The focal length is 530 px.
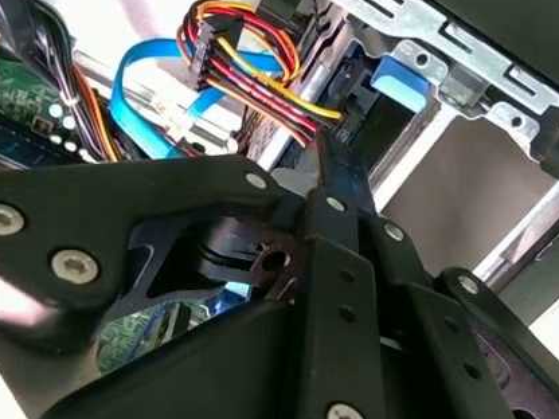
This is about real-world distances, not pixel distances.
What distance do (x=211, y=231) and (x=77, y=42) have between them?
0.24 meters

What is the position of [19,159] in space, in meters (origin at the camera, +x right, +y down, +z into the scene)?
(-0.145, -0.028, 0.299)

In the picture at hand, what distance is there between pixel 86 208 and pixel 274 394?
0.134 ft

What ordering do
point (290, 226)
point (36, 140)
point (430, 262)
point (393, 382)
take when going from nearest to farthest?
point (393, 382) < point (290, 226) < point (430, 262) < point (36, 140)

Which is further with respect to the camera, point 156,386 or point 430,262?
point 430,262

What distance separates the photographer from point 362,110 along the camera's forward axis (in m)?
0.16

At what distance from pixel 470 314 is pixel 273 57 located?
0.444 ft

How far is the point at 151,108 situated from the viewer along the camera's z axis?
0.28m

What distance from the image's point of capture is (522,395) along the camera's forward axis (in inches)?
4.11

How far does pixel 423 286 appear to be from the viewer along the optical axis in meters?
0.11

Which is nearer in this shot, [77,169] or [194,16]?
[77,169]

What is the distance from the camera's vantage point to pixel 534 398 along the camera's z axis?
0.334ft

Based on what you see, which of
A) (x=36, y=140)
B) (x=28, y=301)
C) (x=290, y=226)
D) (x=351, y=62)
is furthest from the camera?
(x=36, y=140)

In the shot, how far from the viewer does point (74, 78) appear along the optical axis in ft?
0.82

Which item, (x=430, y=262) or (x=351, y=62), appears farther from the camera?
(x=430, y=262)

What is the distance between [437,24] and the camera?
5.29 inches

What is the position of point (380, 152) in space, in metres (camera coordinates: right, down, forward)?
(0.033, -0.018, 0.171)

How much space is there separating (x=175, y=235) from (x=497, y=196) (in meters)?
0.16

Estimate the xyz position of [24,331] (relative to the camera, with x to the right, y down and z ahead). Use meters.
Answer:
(-0.033, 0.016, 0.070)

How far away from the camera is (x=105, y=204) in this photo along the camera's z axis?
3.44 inches

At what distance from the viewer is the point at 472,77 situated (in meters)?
0.16

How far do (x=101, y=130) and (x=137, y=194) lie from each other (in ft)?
0.60
